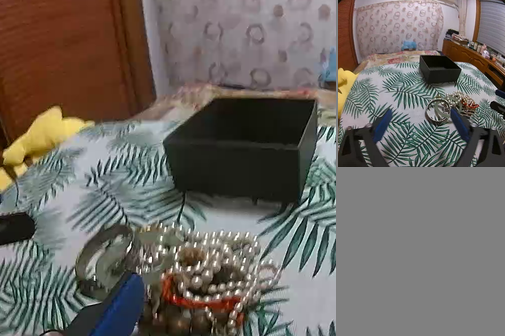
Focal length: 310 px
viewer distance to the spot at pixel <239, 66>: 2.162 m
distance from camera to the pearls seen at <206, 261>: 0.193 m
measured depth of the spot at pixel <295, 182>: 0.243 m
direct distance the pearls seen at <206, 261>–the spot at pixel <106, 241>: 0.105 m
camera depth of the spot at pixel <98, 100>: 1.353 m
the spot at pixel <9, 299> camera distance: 0.240 m
